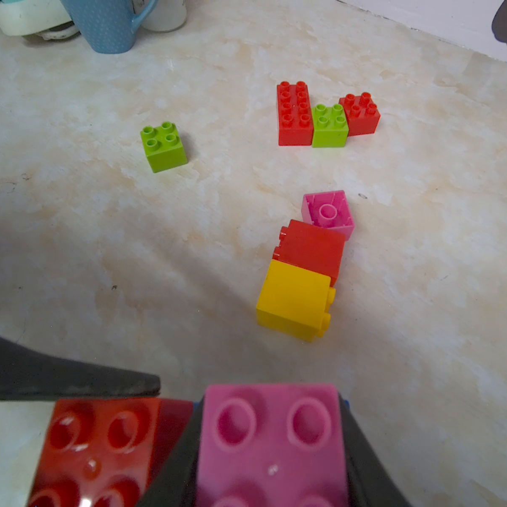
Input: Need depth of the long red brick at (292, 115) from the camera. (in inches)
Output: 10.6 in
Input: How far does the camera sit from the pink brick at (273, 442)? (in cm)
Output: 6.5 cm
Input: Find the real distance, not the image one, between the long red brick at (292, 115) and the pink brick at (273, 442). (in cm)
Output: 25.8 cm
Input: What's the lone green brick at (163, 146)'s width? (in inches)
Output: 1.2 in
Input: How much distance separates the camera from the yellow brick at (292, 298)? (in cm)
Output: 16.8 cm
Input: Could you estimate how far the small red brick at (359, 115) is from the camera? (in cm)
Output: 27.0 cm
